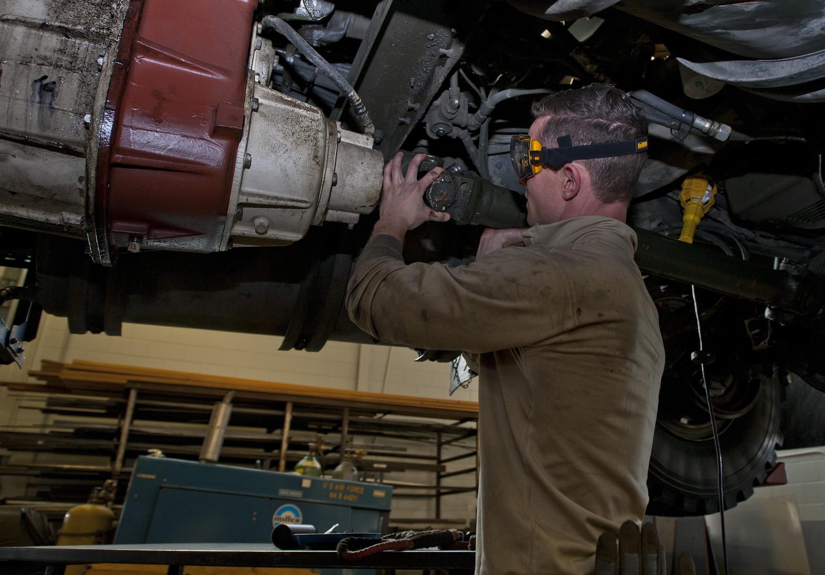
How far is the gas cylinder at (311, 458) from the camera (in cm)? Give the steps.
Opposite edges: (317, 433), (313, 476)
Physical size ~ 32.5 cm
Size in pixels = sqrt((317 - 313)**2 + (476 - 433)**2) = 43 px
Focal length ~ 540 px
Distance = focal length * physical size / size in pixels = 540 * 32.5 / 43 = 408.1 cm
